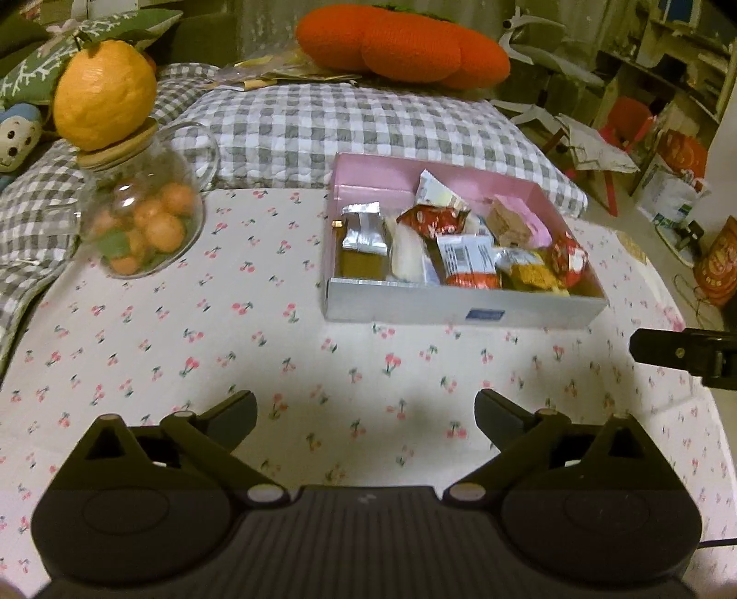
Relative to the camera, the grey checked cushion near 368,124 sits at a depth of 36.2cm.
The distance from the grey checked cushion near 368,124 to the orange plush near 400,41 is 14.7cm.
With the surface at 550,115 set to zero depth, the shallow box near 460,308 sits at -120.5cm.
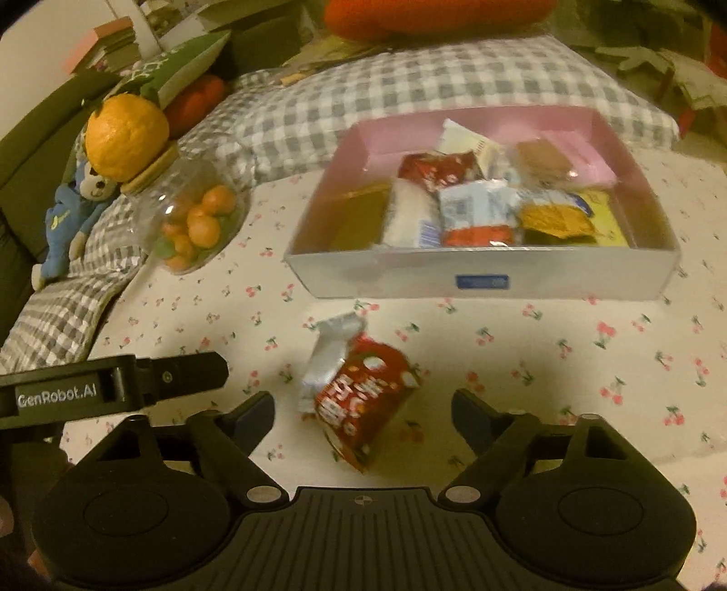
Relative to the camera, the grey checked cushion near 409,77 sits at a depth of 30.5cm.
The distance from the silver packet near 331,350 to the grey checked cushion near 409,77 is 30.8cm.
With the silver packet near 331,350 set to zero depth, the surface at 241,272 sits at 10.5cm.
